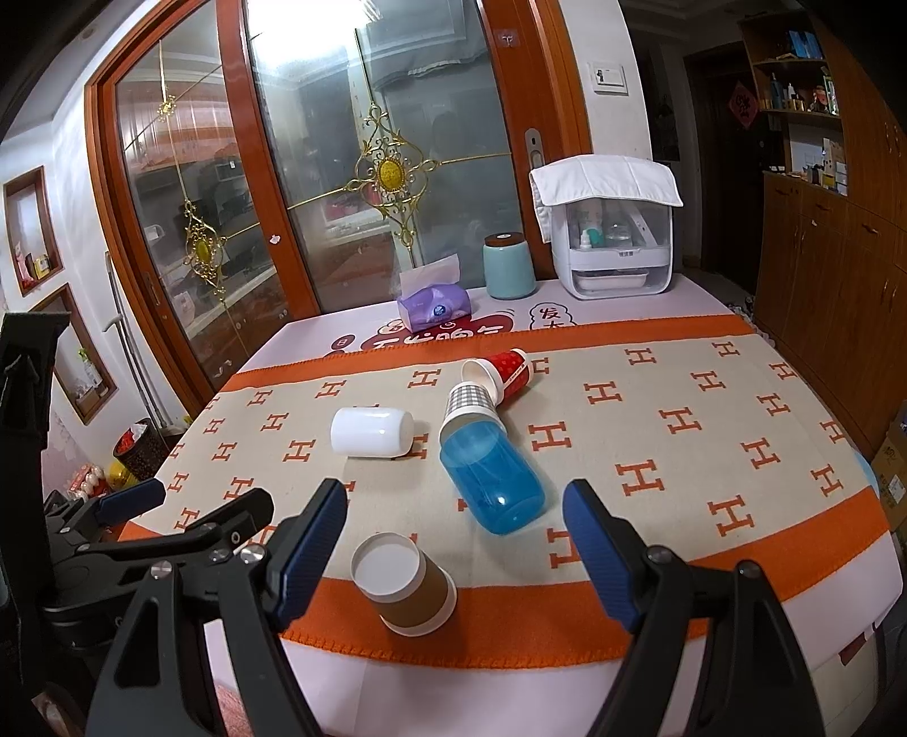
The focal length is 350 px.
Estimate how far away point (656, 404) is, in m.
0.402
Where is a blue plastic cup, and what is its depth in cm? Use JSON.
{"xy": [499, 487], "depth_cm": 29.8}
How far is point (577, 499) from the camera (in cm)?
10.9
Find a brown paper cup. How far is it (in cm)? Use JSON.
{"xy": [414, 594], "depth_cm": 21.2}
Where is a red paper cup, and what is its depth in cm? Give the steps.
Pixel: (502, 375)
Edges: (493, 355), (503, 401)
Apparent size = √((503 − 493)² + (401 − 355)²) = 47 px
Physical size ≈ 5.9 cm
Distance from the camera = focal length × physical size / apparent size = 350 × 5.9 / 47 = 43.9 cm
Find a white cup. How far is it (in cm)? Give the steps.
Pixel: (360, 431)
Edges: (330, 432), (414, 432)
Apparent size = 414 − 330 = 84 px
Physical size ≈ 10.4 cm
Distance from the camera = focal length × physical size / apparent size = 350 × 10.4 / 84 = 43.3 cm
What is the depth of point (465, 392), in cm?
40.5
